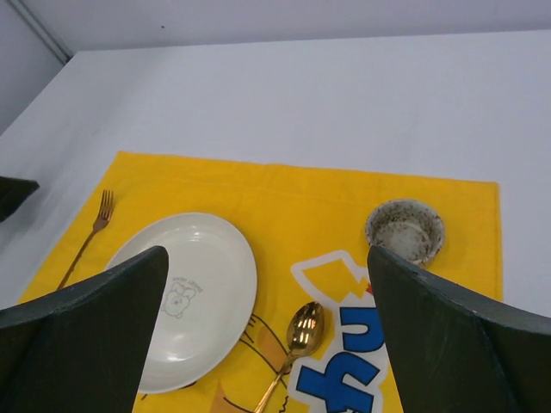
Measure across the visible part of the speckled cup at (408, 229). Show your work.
Physical span ≈ 7.0 cm
Opposite edges: (372, 213), (442, 244)
Span in the image = √((442 - 372)² + (244 - 213)²) = 77 px
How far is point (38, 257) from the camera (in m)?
0.479
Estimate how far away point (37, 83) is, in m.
0.814
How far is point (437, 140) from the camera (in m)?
0.413
